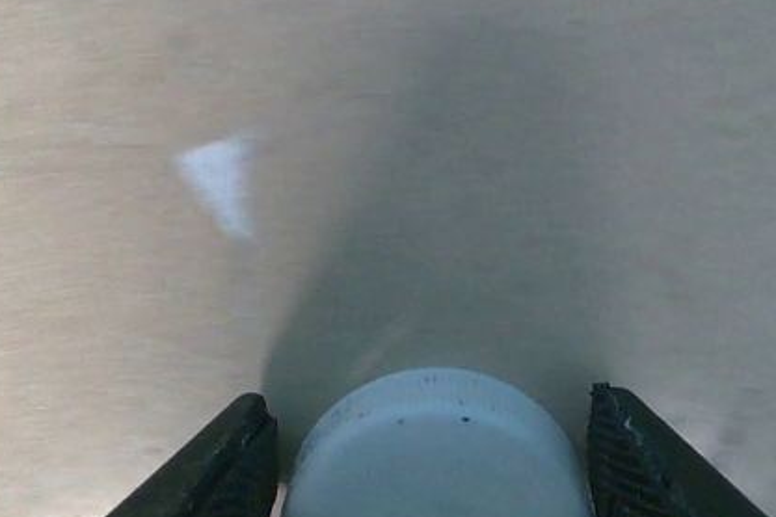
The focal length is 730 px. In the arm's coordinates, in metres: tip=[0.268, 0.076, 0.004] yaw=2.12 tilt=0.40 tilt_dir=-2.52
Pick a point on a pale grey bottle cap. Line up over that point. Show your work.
Pale grey bottle cap: at (438, 504)
Going straight down, the gripper lands at: (432, 431)
Gap right in the picture ≈ 0.000 m
Gap up in the picture ≈ -0.005 m
Picture right, in the arm's axes = (cos(yaw), sin(yaw)) = (cos(2.12), sin(2.12)) = (-0.522, 0.853)
Picture up, in the arm's axes = (-sin(yaw), cos(yaw)) = (-0.853, -0.522)
Move = gap right · picture right + gap up · picture up = 0.000 · (-0.522, 0.853) + (-0.005) · (-0.853, -0.522) = (0.004, 0.003) m
Target = tip + move = (0.268, 0.076) + (0.004, 0.003) = (0.272, 0.079) m
Distance to move = √(0.004² + 0.003²) = 0.005 m
Lined up already (within 0.02 m)? 0.005 < 0.02, so yes
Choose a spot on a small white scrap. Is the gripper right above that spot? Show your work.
Small white scrap: at (220, 183)
Going straight down, the gripper lands at: (432, 431)
Gap right in the picture ≈ -0.028 m
Gap up in the picture ≈ 0.033 m
Picture right, in the arm's axes = (cos(yaw), sin(yaw)) = (cos(2.12), sin(2.12)) = (-0.522, 0.853)
Picture up, in the arm's axes = (-sin(yaw), cos(yaw)) = (-0.853, -0.522)
Move = gap right · picture right + gap up · picture up = -0.028 · (-0.522, 0.853) + 0.033 · (-0.853, -0.522) = (-0.014, -0.041) m
Target = tip + move = (0.268, 0.076) + (-0.014, -0.041) = (0.254, 0.035) m
Distance to move = √((-0.014)² + (-0.041)²) = 0.043 m
Lined up (within 0.02 m)? 0.043 ≥ 0.02, so no
